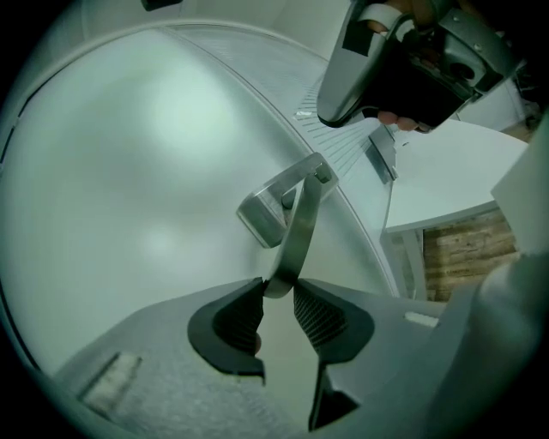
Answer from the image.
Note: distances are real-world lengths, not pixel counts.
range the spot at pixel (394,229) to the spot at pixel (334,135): 36 cm
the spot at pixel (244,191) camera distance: 20 cm
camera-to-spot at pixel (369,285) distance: 28 cm
